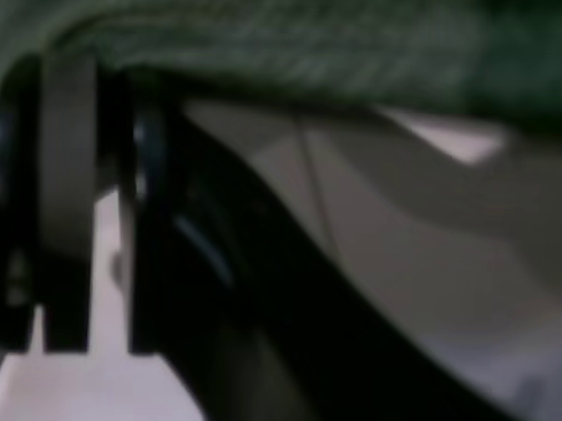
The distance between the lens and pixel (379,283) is 0.155 m.
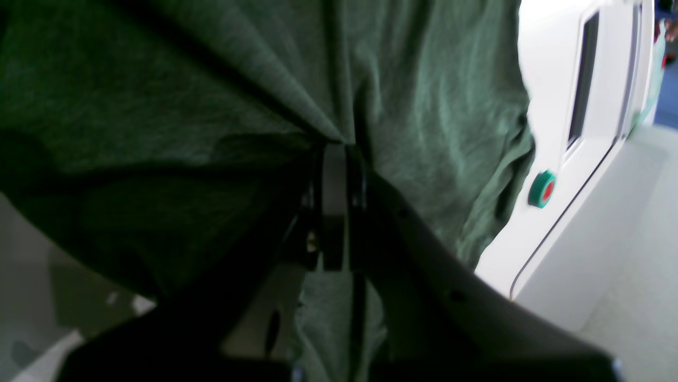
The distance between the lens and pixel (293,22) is 0.118 m.
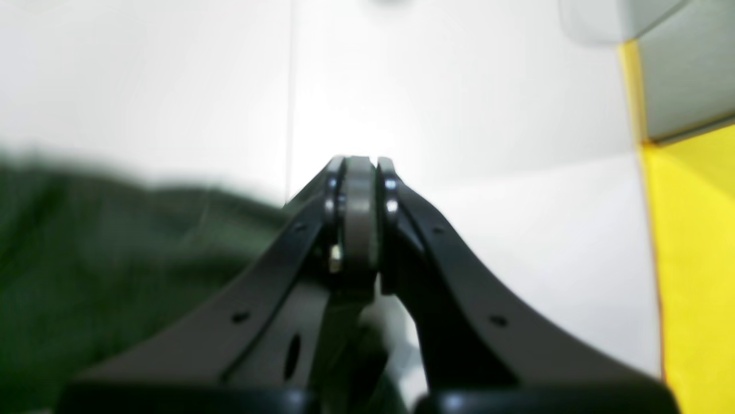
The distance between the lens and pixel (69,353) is 0.245 m.
